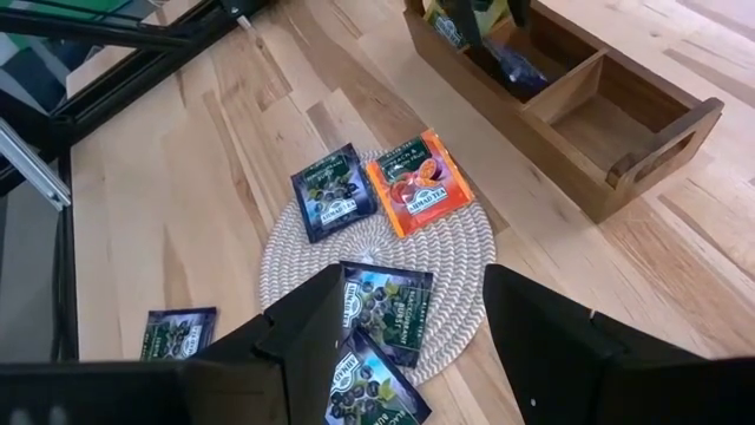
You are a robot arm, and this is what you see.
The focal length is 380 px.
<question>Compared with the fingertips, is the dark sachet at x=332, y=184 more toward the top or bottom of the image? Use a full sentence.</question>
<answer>The dark sachet at x=332, y=184 is closer to the top edge than the fingertips.</answer>
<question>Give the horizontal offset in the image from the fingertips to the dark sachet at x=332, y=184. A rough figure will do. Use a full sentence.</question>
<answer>Lining my fingers up with the dark sachet at x=332, y=184 takes a sideways move of 56 millimeters left.</answer>
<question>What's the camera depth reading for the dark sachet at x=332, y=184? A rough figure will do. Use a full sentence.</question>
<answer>From where the picture was taken, the dark sachet at x=332, y=184 is about 337 millimeters away.</answer>
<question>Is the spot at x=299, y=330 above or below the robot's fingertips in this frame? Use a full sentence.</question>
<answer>In the frame, the spot at x=299, y=330 is below the robot's fingertips.</answer>
